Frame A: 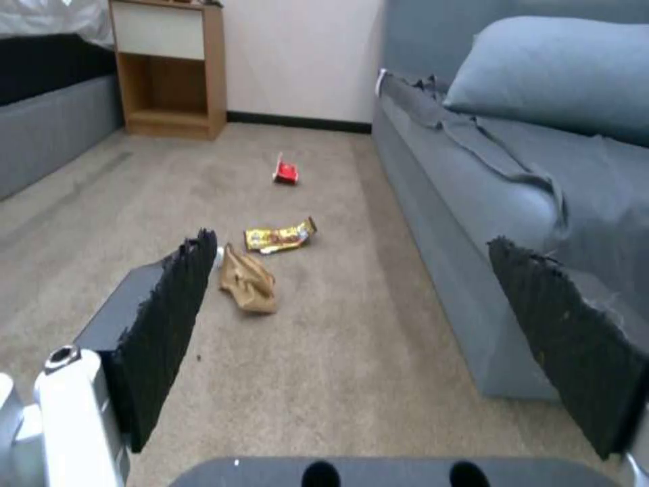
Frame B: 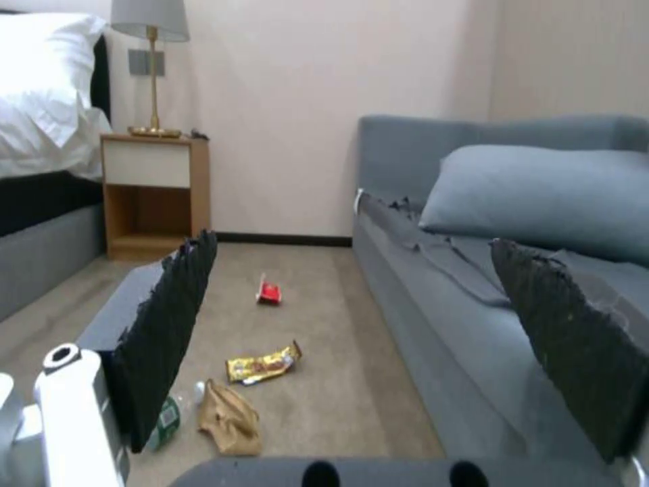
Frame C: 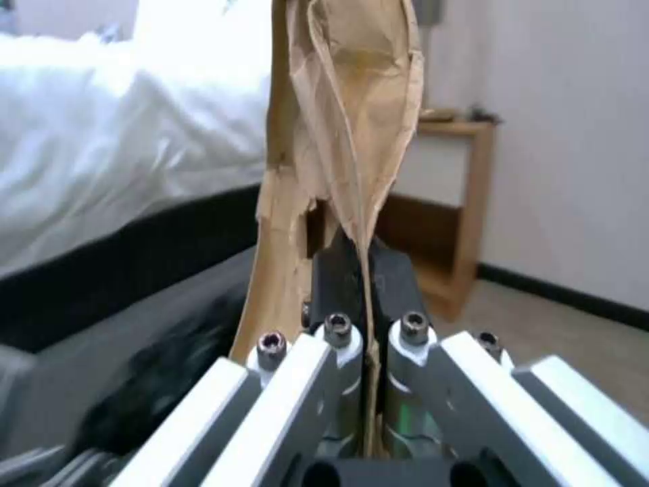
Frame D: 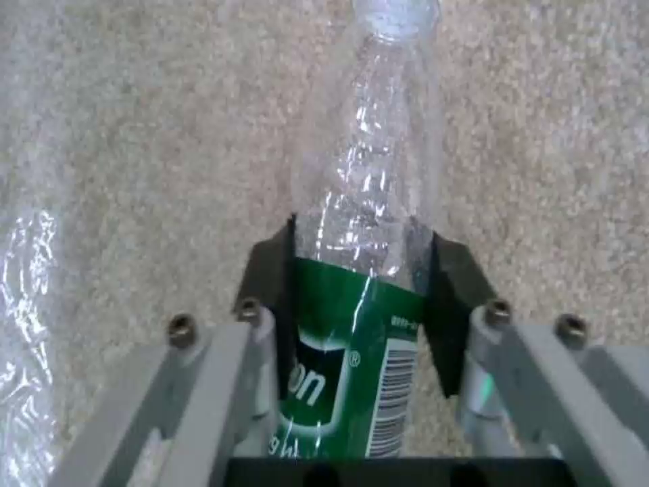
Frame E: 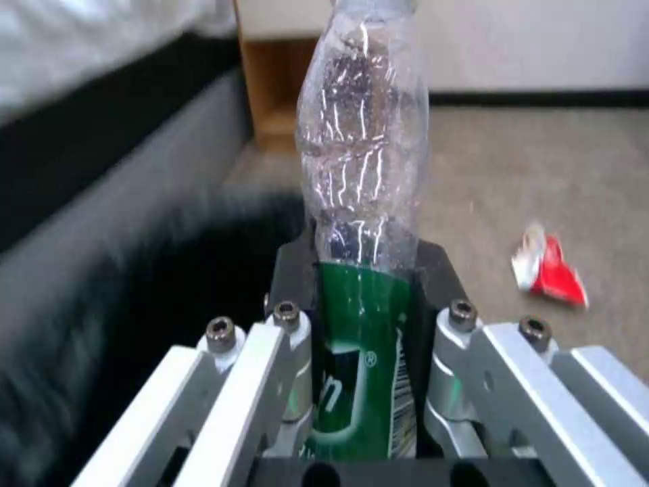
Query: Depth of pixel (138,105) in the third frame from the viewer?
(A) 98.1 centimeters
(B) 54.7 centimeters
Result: (B) 54.7 centimeters
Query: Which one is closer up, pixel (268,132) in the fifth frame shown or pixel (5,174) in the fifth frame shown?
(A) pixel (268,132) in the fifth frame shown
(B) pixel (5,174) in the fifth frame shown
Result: (B) pixel (5,174) in the fifth frame shown
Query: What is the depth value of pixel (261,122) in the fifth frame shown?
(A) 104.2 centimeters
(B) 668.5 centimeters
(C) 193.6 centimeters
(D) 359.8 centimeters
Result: (A) 104.2 centimeters
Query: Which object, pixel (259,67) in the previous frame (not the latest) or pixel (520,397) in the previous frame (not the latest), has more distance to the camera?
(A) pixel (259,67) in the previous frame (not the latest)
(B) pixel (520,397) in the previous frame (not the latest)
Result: (A) pixel (259,67) in the previous frame (not the latest)
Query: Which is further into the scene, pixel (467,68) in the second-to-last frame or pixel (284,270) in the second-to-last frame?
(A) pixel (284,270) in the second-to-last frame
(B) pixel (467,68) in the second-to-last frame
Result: (B) pixel (467,68) in the second-to-last frame
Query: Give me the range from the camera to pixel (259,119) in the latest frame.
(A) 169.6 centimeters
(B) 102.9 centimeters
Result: (B) 102.9 centimeters
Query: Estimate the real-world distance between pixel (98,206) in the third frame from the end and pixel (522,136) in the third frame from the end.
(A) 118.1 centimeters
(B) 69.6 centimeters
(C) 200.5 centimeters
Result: (A) 118.1 centimeters
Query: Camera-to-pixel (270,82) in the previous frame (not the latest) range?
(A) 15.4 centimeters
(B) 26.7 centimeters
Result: (A) 15.4 centimeters
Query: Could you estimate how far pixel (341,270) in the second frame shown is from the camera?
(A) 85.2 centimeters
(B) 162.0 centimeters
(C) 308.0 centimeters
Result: (B) 162.0 centimeters
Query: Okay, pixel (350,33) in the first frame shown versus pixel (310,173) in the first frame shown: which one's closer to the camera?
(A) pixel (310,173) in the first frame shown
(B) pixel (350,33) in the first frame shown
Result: (A) pixel (310,173) in the first frame shown
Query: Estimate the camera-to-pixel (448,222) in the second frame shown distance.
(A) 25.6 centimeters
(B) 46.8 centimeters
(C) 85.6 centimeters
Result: (C) 85.6 centimeters
